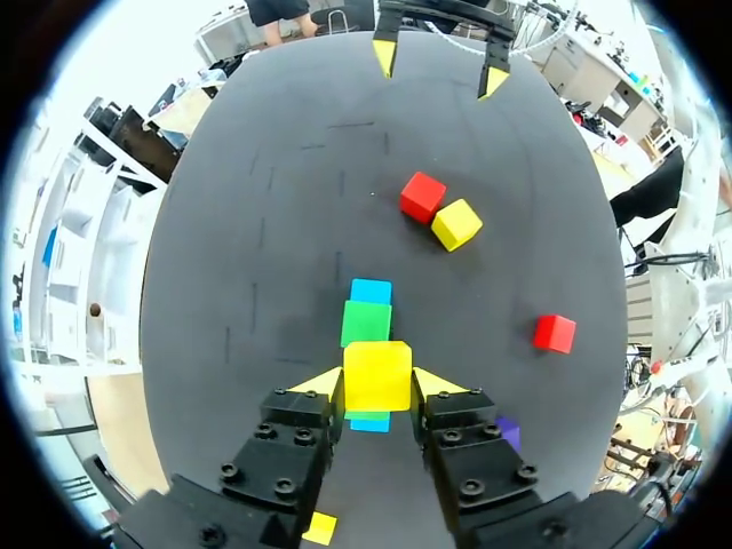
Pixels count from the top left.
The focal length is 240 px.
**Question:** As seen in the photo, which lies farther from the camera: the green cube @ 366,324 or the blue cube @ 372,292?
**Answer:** blue cube

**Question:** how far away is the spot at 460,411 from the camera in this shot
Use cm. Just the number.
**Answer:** 7.1

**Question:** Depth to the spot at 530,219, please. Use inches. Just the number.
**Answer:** 8.6

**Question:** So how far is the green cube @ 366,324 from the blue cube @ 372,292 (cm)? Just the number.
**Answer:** 3.7

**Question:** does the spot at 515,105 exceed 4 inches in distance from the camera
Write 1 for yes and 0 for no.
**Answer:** 1

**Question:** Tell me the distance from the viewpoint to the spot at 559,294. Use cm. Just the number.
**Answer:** 20.3

